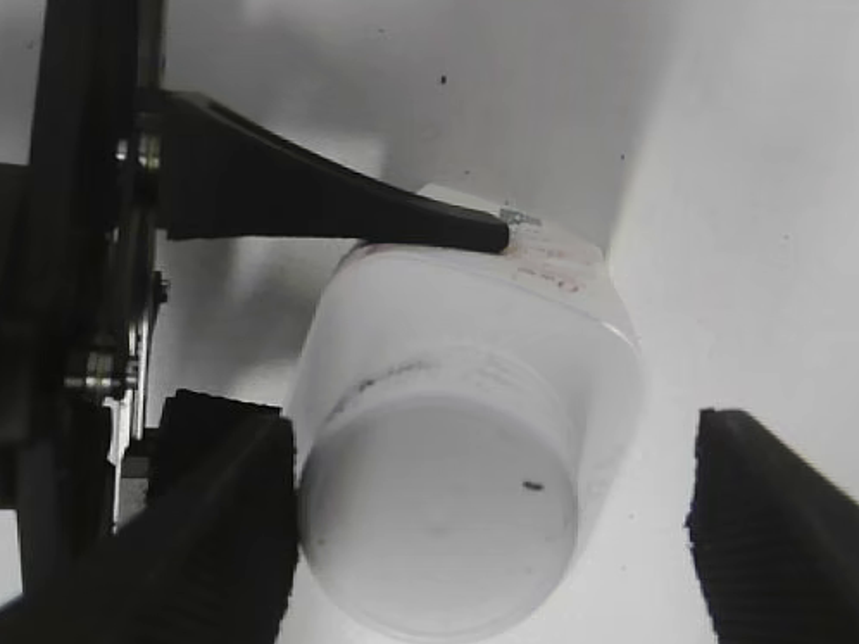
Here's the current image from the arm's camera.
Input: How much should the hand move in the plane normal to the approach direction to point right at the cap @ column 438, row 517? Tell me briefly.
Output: The offset is 0.3in to the left and 0.2in down.
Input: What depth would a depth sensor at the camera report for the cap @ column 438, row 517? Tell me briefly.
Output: 4.7in, roughly.
